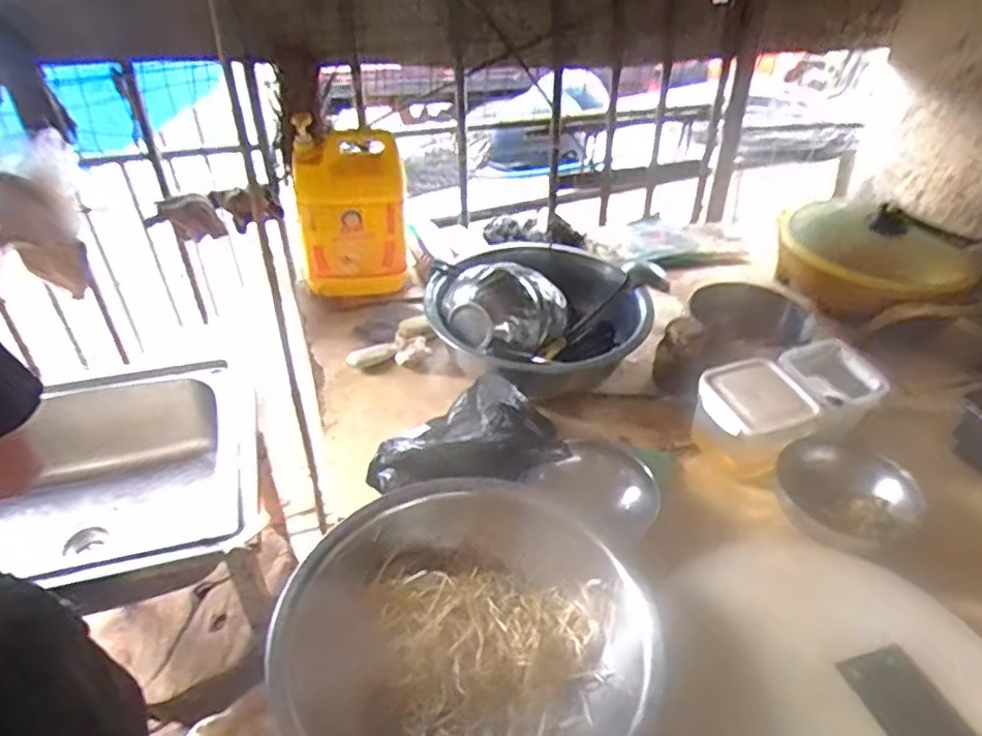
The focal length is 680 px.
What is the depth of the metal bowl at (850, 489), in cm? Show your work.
Opposite edges: (778, 496), (922, 496)
True size ≈ 18.9 cm
Size in the image = 922 - 778 = 144 px
Depth = focal length × true size / size in the image = 680 × 18.9 / 144 = 89.2 cm
